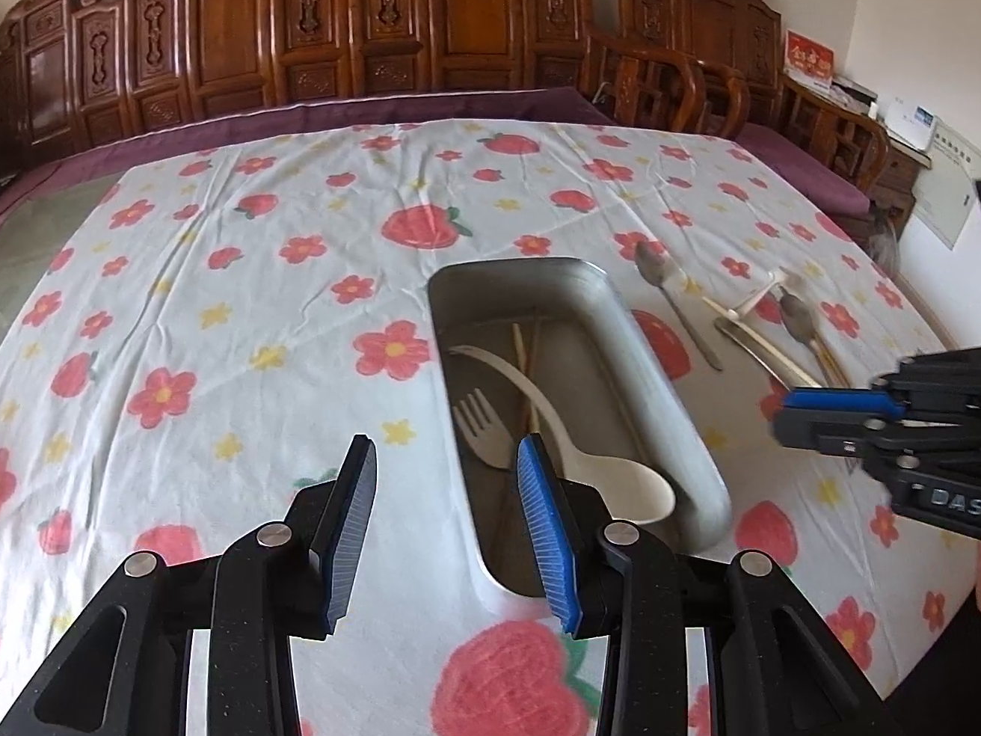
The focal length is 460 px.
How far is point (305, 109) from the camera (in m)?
1.049
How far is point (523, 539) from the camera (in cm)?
21.7
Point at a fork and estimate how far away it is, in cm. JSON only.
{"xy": [476, 419], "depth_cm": 24.7}
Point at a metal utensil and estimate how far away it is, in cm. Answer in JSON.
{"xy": [650, 267], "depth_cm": 37.2}
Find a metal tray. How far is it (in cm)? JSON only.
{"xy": [597, 368], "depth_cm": 30.1}
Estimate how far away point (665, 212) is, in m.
0.469
